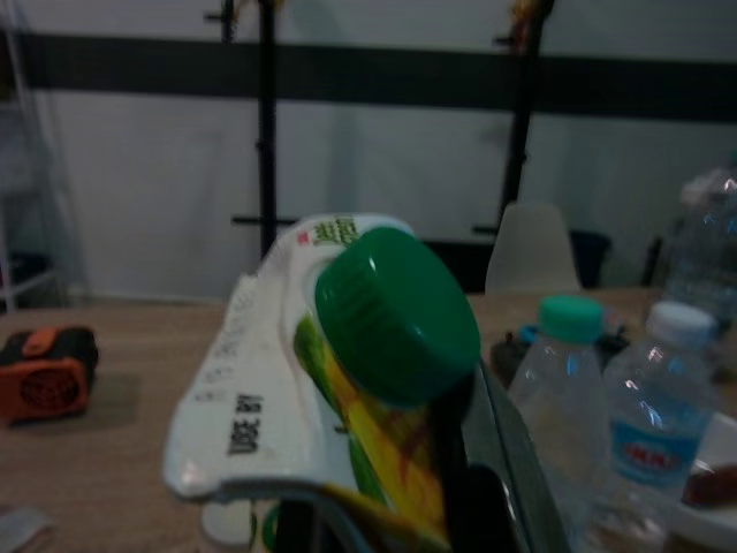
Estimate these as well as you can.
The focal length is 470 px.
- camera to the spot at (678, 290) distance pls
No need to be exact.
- 57 centimeters
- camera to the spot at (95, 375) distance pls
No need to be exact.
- 52 centimeters
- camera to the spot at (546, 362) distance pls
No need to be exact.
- 23 centimeters
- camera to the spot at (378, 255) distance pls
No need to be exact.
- 7 centimeters
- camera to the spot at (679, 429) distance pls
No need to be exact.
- 27 centimeters
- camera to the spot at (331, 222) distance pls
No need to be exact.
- 9 centimeters
